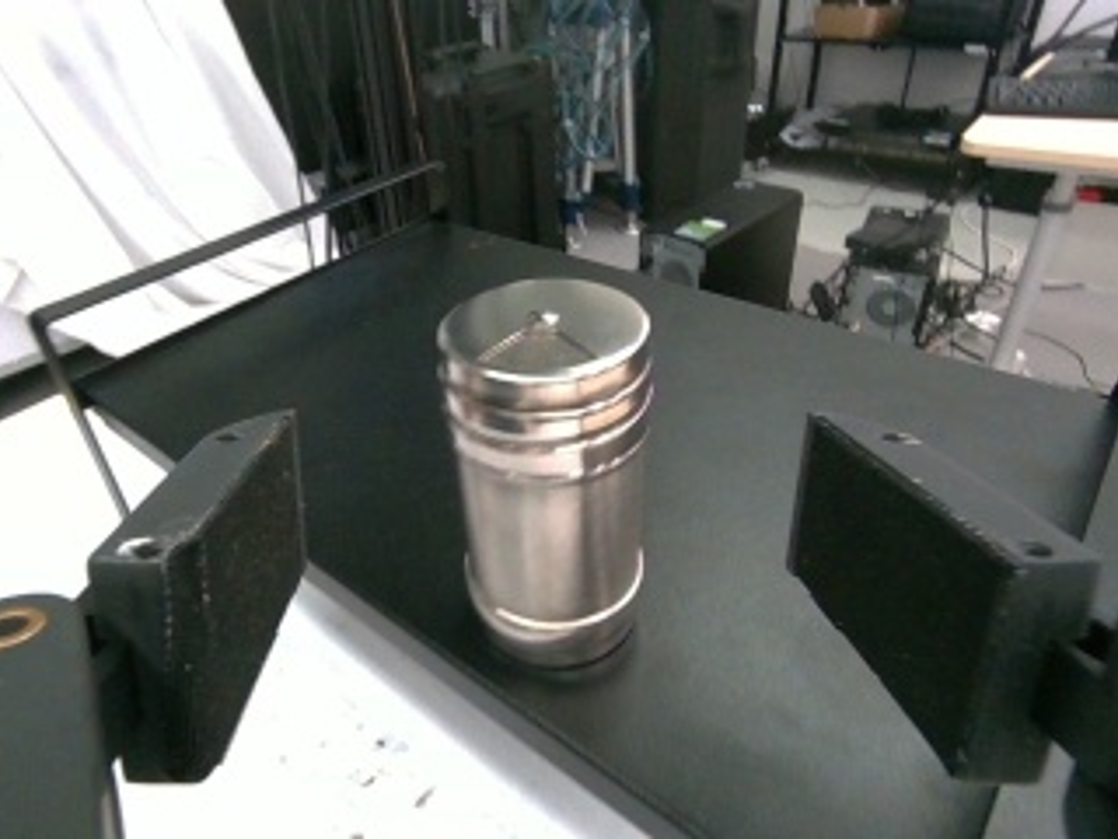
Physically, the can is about 0.09 metres in length.
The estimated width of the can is 0.04 metres.
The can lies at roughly 0.14 metres from the camera.
